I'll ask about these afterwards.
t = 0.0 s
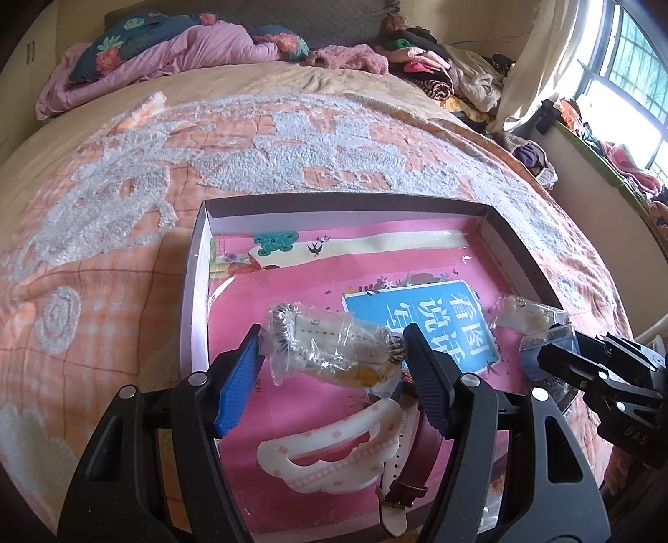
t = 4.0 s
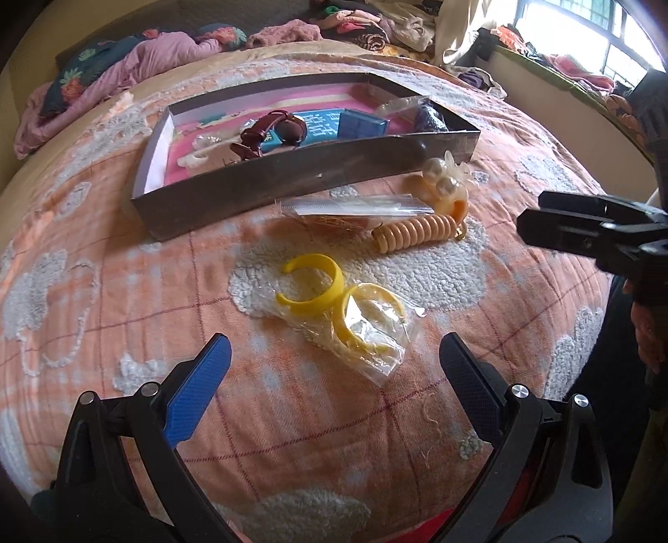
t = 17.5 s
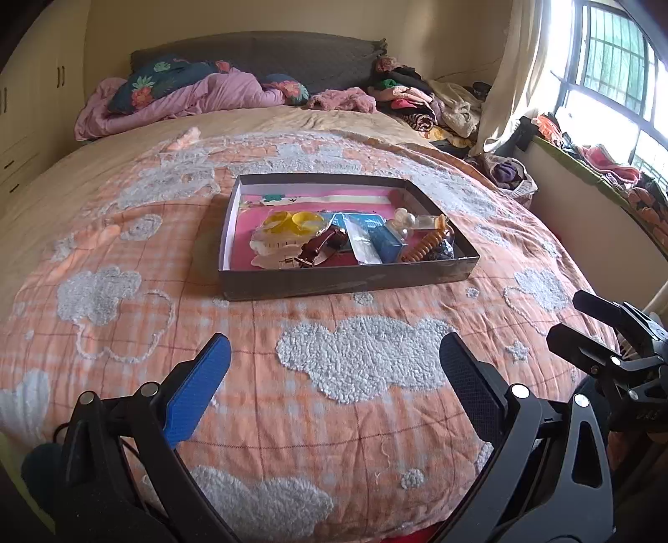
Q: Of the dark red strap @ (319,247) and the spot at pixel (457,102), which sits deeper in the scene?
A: The spot at pixel (457,102)
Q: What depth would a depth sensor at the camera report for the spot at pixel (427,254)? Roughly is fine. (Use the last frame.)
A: ~30cm
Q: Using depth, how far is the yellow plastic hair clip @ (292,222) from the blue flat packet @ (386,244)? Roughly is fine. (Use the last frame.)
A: ~11cm
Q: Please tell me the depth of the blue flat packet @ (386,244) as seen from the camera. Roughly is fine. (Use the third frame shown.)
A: ~30cm
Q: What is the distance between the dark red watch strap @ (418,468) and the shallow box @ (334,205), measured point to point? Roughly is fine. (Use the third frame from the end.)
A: ~20cm
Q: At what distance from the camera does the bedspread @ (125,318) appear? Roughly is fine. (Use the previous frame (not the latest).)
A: ~12cm
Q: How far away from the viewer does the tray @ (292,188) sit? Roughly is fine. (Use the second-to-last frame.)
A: ~17cm
